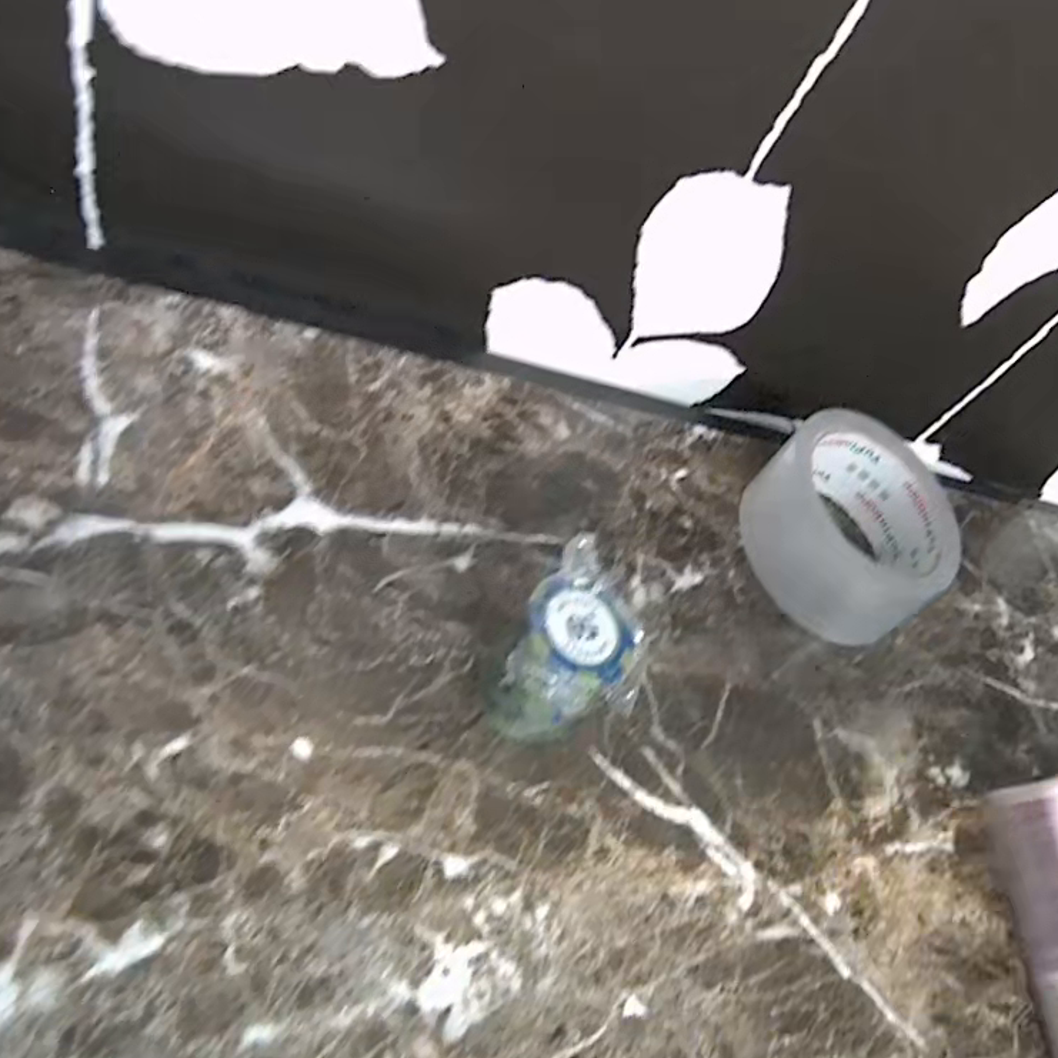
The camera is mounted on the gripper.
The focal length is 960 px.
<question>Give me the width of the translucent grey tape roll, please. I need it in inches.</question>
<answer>3.7</answer>
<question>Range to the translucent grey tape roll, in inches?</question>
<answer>16.9</answer>
